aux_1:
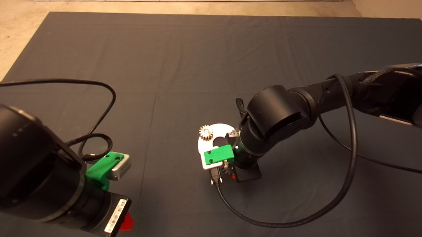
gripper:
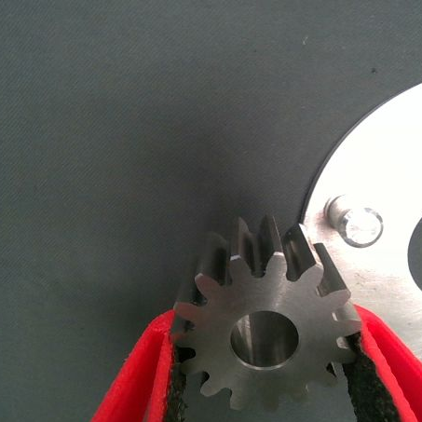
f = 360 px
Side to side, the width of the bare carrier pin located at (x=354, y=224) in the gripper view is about 1.4 centimetres.
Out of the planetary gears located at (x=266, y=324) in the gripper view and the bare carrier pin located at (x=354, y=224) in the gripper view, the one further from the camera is the bare carrier pin.
